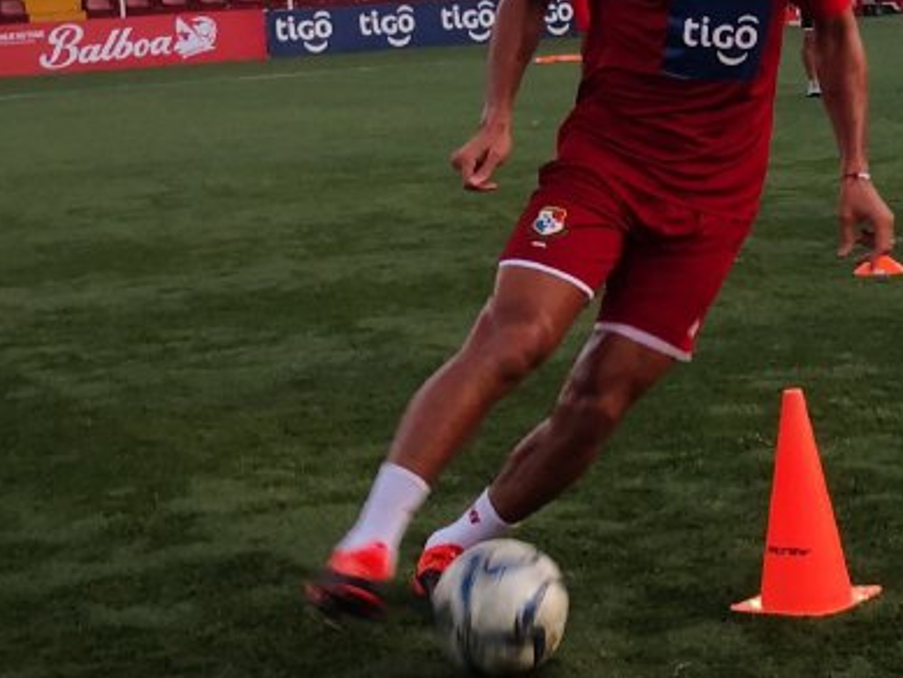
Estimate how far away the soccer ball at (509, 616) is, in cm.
486.3
